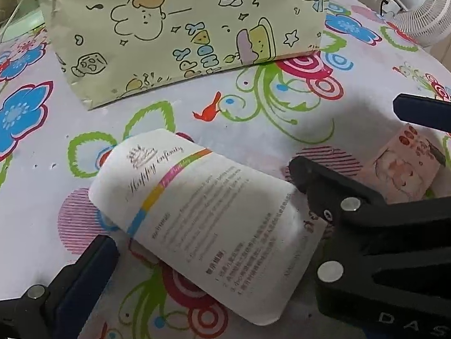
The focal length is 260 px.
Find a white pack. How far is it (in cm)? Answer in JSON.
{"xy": [202, 219], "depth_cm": 10.9}
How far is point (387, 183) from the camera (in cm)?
12.3
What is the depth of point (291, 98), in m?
0.173
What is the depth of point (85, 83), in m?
0.146
